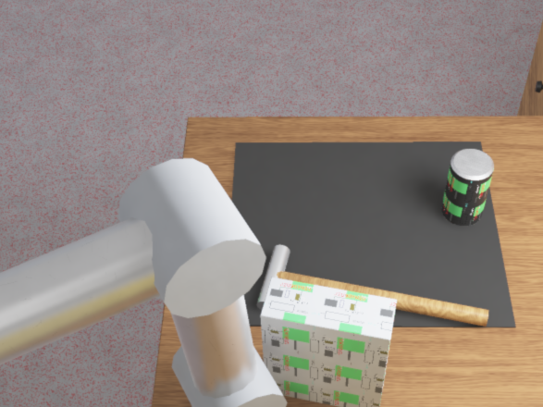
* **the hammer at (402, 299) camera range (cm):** 129
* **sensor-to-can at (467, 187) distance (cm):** 133
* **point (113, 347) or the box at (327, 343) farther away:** point (113, 347)
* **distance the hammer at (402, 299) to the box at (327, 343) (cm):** 24
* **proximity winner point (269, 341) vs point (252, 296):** point (269, 341)
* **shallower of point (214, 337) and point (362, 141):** point (214, 337)
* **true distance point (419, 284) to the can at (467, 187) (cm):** 17
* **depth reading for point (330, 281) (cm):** 131
